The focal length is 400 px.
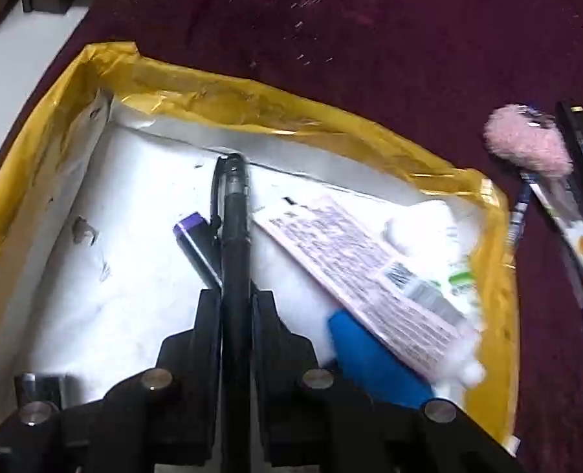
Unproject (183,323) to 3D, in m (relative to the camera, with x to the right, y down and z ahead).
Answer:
(-0.039, 0.032, 0.139)

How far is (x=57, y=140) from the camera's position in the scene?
0.358ft

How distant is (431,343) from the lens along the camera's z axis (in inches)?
4.91

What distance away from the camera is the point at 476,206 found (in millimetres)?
163

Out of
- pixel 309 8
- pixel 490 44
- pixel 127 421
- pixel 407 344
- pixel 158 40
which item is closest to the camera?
pixel 127 421

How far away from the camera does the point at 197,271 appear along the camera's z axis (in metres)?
0.143

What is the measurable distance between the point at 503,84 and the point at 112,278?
0.279m

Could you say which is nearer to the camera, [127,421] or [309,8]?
[127,421]

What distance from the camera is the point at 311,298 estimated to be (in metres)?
0.157

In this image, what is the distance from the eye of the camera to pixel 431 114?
0.710 feet

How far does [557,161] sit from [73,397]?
268 mm

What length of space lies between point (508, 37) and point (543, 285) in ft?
0.686

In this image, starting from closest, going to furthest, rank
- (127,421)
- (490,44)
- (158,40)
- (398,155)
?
(127,421) < (398,155) < (158,40) < (490,44)

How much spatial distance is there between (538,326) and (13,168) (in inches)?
9.97

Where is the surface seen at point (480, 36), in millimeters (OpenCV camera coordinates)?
(155, -150, 261)

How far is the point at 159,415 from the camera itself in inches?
2.89

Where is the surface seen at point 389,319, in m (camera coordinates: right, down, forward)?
(0.034, 0.028, 0.132)

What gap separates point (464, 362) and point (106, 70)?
0.158m

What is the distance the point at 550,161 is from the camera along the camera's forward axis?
0.652 feet

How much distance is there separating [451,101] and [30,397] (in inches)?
10.22

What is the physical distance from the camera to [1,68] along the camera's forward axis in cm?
89.9

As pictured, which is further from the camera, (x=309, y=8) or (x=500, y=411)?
(x=309, y=8)

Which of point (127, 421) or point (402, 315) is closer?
point (127, 421)
